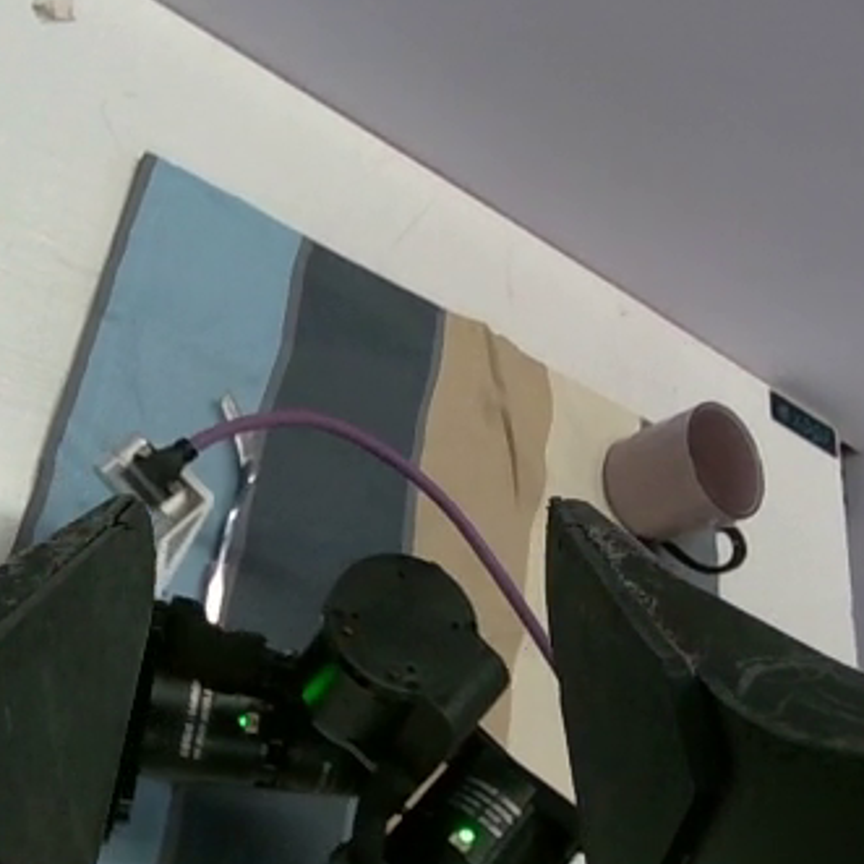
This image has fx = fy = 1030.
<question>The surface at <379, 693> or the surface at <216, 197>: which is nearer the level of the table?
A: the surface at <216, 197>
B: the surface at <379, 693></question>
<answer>A: the surface at <216, 197></answer>
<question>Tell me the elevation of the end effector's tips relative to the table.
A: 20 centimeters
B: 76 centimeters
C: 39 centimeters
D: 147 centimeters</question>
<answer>C: 39 centimeters</answer>
